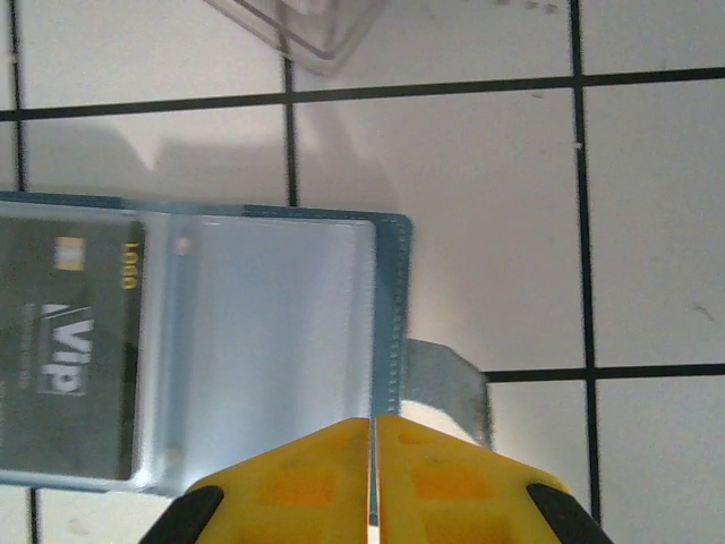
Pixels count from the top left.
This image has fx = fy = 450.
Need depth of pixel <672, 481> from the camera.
0.150 m
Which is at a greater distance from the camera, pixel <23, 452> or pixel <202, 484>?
pixel <23, 452>
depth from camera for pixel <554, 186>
0.152 m
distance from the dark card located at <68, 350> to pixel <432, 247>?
0.128 m
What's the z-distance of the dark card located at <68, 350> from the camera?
0.150 m
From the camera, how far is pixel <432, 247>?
0.154 m
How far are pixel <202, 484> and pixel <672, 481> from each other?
0.158 m
